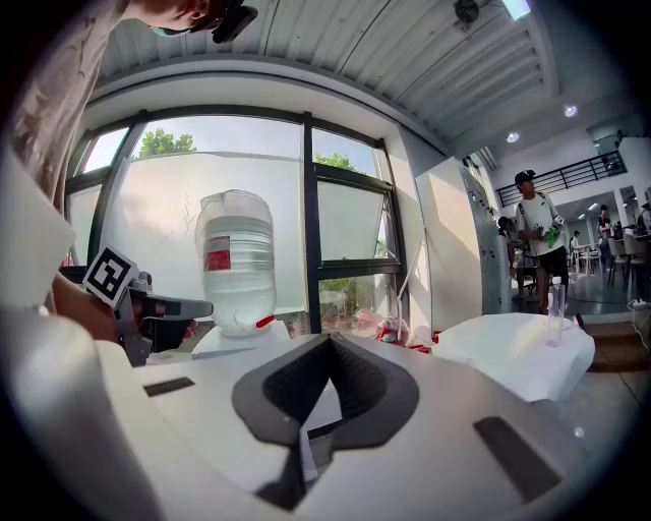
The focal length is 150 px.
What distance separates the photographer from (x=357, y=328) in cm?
135.8

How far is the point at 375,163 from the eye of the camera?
1479 millimetres

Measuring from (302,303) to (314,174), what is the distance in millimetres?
939

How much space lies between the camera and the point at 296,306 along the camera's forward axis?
1.011 m

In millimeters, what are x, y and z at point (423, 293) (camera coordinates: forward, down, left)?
(1156, 282, -786)

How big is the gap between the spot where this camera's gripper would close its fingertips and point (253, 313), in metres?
0.382

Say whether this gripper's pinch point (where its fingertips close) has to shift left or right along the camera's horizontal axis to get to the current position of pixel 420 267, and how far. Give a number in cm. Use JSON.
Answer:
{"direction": "right", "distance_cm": 77.0}

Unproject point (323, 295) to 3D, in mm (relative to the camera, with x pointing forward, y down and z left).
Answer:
(1196, 283, 42)

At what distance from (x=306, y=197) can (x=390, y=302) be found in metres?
1.265

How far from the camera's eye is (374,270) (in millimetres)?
1222

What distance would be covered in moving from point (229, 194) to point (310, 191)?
711 millimetres

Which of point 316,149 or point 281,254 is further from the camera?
point 316,149

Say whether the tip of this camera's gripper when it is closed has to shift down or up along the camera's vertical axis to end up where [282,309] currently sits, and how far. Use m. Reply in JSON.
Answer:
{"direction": "down", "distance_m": 0.280}

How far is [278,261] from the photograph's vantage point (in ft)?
3.229

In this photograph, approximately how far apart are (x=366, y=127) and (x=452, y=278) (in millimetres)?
1605

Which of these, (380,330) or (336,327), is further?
(336,327)

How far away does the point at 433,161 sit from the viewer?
1410 mm

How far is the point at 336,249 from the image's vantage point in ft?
3.867

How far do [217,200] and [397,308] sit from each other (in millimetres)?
1532

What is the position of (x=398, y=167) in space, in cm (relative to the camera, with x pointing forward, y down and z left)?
(128.8, -89.1, -66.4)

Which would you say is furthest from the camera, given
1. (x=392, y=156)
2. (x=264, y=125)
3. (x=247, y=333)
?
(x=392, y=156)

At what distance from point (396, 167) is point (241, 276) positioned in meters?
1.594

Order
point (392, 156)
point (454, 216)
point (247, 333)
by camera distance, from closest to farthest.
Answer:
point (247, 333)
point (454, 216)
point (392, 156)

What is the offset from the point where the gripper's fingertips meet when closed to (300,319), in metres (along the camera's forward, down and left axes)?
(0.902, 0.353, 0.190)

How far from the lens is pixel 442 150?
1.515 metres

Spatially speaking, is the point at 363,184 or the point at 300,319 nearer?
the point at 300,319

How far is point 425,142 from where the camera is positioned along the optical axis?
4.651 ft
